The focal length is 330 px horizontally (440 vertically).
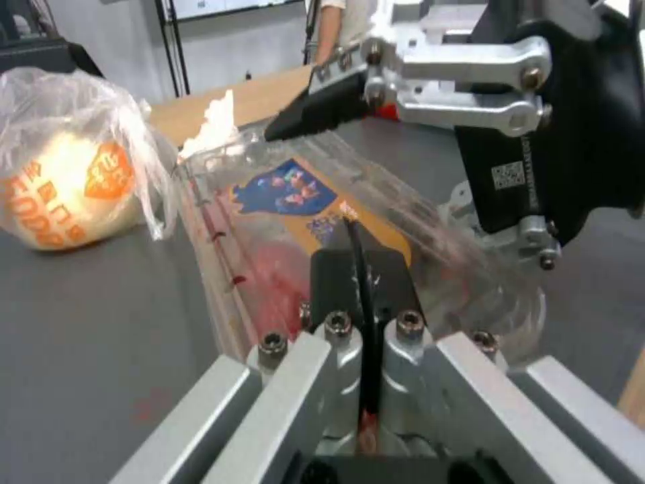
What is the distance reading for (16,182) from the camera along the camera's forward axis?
0.19m

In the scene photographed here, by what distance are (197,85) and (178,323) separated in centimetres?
285.9

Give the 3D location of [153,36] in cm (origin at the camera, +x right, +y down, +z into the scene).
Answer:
(-122.4, -112.1, 235.2)

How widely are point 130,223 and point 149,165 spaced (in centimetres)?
3.5

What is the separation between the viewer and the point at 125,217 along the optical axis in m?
0.23

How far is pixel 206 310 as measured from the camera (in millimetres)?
170

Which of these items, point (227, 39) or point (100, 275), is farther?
point (227, 39)

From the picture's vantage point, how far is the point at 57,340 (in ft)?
0.53

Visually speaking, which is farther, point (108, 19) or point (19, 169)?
point (108, 19)

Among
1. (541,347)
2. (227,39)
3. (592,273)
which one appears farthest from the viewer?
(227,39)

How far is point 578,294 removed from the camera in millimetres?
153

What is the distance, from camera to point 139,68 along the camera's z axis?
2.35m

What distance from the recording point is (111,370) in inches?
5.67

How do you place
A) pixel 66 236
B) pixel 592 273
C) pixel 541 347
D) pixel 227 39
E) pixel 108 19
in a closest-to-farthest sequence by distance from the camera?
pixel 541 347
pixel 592 273
pixel 66 236
pixel 108 19
pixel 227 39

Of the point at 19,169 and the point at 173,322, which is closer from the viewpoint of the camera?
the point at 173,322

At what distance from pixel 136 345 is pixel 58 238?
11.2 cm

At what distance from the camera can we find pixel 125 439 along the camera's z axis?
0.394 ft

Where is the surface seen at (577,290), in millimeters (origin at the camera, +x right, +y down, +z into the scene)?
(121, 17, 154)

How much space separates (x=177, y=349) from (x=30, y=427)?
56mm

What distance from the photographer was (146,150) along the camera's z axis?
23.0 cm

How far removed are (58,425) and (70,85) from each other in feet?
0.56

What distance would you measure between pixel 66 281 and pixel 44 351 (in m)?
0.05

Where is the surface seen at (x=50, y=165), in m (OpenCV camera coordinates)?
(-0.165, -0.035, 0.196)
